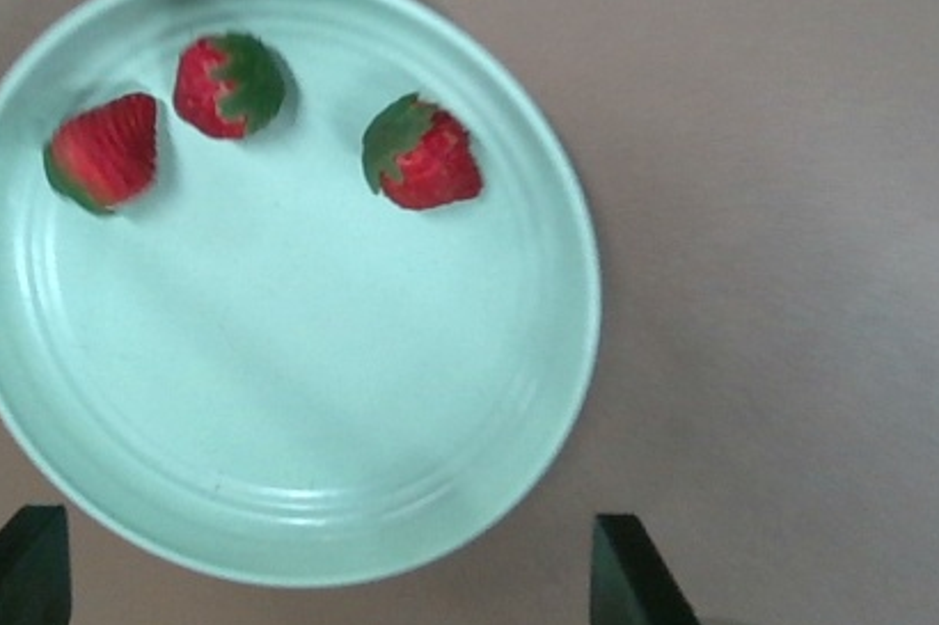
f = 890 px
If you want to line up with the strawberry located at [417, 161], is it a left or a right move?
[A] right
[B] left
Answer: [A] right
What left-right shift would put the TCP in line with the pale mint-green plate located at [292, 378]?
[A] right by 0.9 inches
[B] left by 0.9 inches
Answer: [B] left by 0.9 inches
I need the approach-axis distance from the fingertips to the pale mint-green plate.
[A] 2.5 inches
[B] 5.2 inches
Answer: [B] 5.2 inches
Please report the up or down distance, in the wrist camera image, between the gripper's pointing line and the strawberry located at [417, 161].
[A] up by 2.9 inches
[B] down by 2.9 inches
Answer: [A] up by 2.9 inches
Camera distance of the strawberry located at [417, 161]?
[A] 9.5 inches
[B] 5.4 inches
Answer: [A] 9.5 inches
